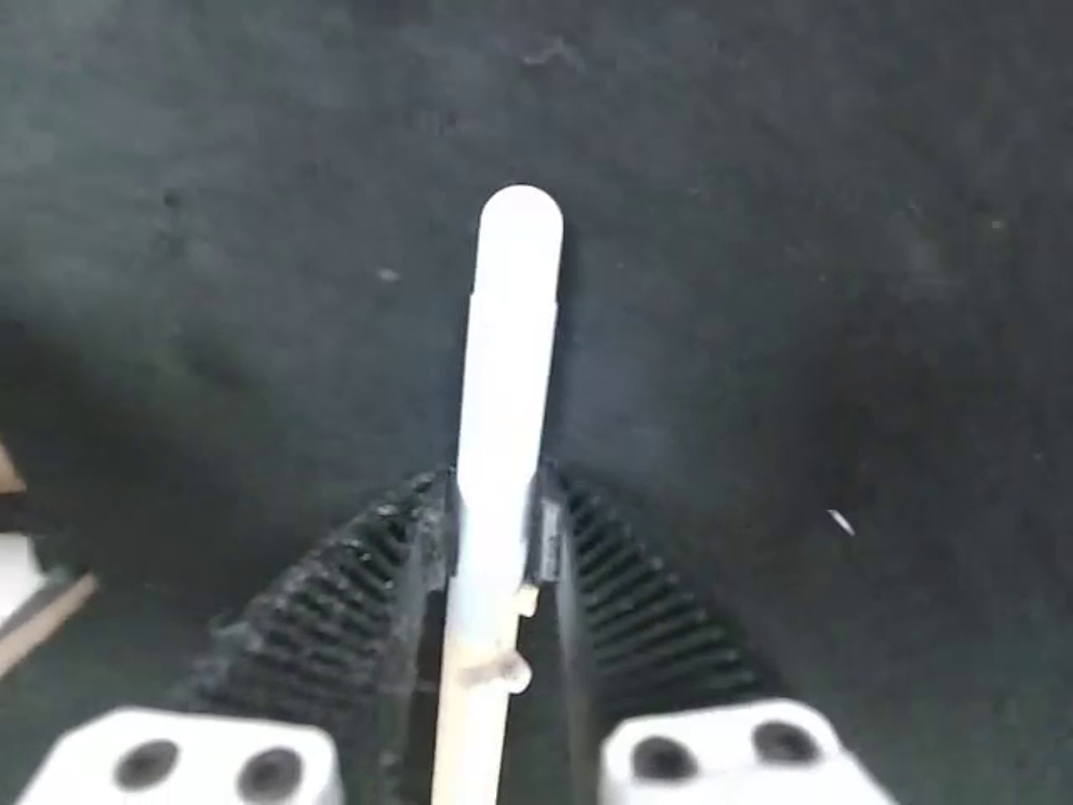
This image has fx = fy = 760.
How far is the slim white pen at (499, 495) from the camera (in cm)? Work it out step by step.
Actual size ≈ 1.3 cm
Opposite edges: (457, 493), (532, 498)
Apparent size = √((532 − 457)² + (498 − 493)²) = 75 px
Depth = focal length × actual size ÷ apparent size = 760 × 1.3 ÷ 75 = 13.2 cm
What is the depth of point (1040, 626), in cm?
14.1
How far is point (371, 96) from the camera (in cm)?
10.9
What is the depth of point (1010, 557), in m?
0.136
